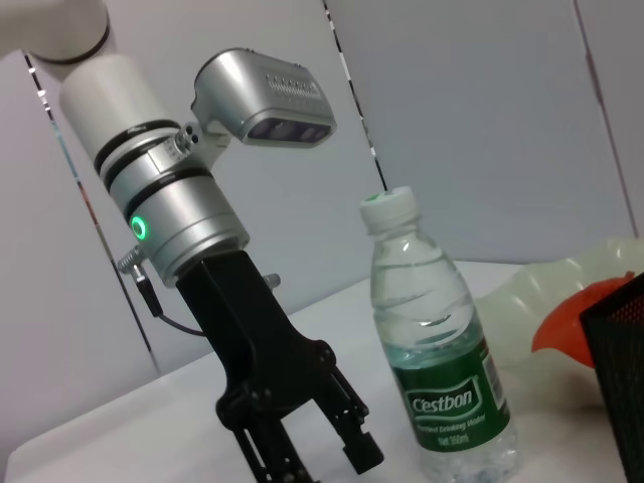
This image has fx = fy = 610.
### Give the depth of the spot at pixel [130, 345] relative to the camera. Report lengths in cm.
Approx. 81.7 cm

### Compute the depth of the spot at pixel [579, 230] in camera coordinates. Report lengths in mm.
Approx. 638 mm

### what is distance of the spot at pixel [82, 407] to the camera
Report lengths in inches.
Approx. 31.3 in

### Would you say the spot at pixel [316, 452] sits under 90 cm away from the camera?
Yes

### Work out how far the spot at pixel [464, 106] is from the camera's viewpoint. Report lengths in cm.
Approx. 71.3 cm

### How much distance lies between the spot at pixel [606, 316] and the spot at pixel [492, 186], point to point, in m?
Approx. 0.467 m

